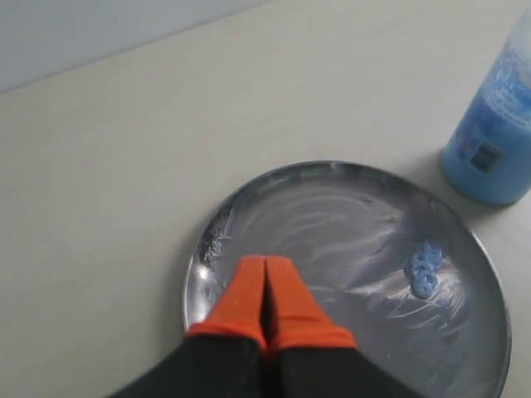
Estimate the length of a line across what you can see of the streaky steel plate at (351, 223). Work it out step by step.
Actual size ≈ 25.7 cm
Opposite edges: (207, 227), (507, 312)
Size in the image = √((507 − 207)² + (312 − 227)²) = 312 px
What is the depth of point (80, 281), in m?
0.35
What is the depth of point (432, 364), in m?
0.31
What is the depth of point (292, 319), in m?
0.08
